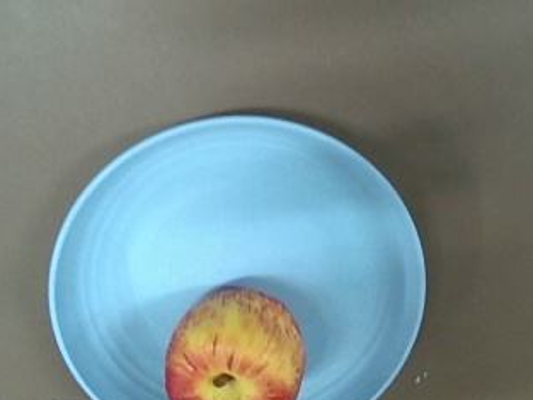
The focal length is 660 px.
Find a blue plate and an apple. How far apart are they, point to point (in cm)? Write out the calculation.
Blue plate: pixel (259, 203), depth: about 35.8 cm
Apple: pixel (237, 360), depth: about 31.8 cm
Difference in the image plane: about 7.6 cm
Depth difference = 35.8 - 31.8 = 4.0 cm
Distance = sqrt(difference in the image plane^2 + depth difference^2) = sqrt(7.6^2 + 4.0^2) = 8.6 cm
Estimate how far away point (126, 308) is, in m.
0.365
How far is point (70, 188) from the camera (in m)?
0.350
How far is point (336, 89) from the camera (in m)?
0.350
